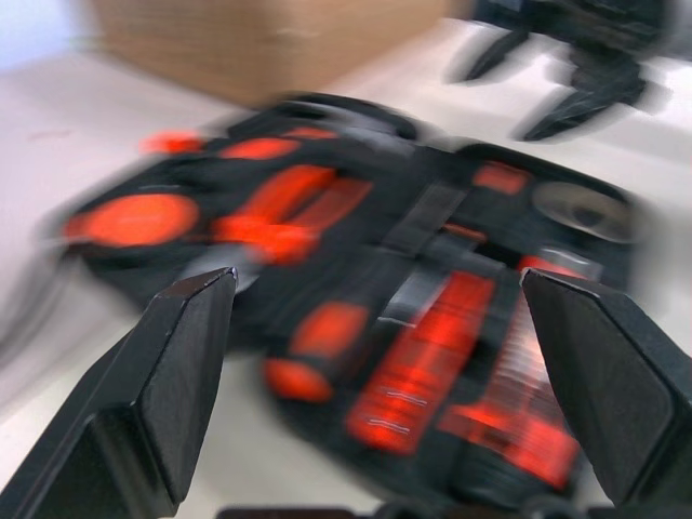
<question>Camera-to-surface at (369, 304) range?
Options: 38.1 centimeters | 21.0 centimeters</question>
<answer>21.0 centimeters</answer>
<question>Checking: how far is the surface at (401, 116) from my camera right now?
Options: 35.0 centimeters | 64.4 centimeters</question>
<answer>35.0 centimeters</answer>
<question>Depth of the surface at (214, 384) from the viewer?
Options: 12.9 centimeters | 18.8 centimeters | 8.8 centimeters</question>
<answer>8.8 centimeters</answer>
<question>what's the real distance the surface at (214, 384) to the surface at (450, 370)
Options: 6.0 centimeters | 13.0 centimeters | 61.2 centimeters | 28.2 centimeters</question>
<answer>13.0 centimeters</answer>
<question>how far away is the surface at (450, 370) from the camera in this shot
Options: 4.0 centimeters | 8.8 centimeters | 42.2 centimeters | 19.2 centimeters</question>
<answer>19.2 centimeters</answer>
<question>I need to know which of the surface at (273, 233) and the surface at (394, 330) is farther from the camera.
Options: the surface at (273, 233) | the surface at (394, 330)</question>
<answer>the surface at (273, 233)</answer>
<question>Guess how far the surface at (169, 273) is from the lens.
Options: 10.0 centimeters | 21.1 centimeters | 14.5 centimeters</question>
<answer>21.1 centimeters</answer>
